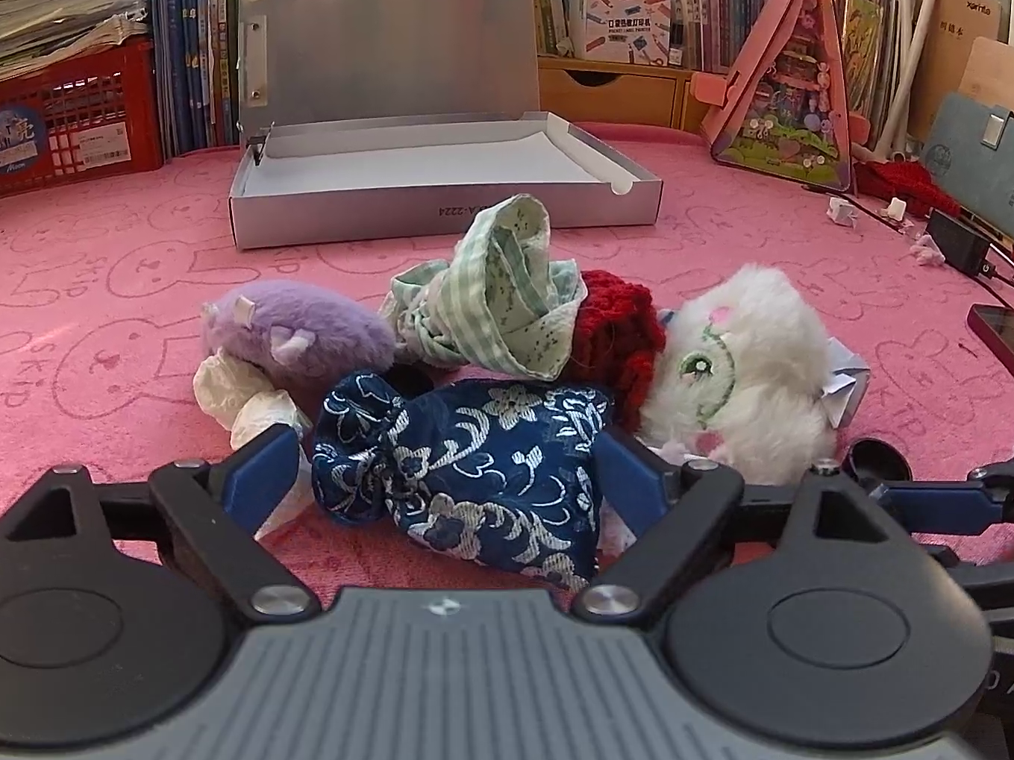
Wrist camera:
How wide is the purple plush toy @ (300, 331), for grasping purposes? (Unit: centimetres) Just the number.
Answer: 3.6
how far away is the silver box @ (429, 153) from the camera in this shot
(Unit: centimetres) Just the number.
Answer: 52.8
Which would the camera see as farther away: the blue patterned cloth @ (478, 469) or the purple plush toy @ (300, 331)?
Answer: purple plush toy
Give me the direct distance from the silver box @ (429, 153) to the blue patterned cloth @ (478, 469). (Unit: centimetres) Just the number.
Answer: 42.8
